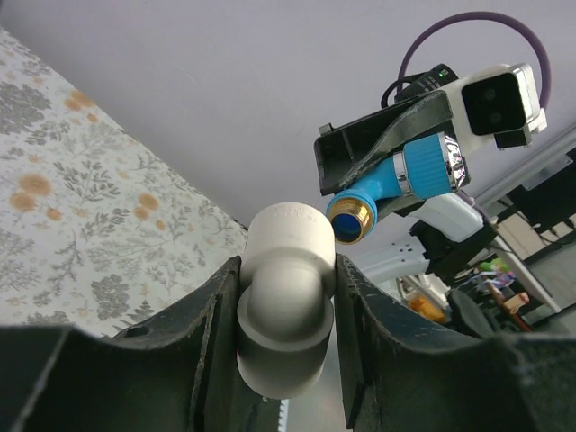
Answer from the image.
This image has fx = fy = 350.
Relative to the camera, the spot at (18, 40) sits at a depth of 67 centimetres.
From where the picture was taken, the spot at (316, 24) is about 67 centimetres away.
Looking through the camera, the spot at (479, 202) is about 82 centimetres away.
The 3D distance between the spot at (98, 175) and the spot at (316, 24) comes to 49 centimetres.
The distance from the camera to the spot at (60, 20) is 70 centimetres.
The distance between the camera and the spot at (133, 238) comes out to 57 centimetres.
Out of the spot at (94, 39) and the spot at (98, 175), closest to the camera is the spot at (98, 175).
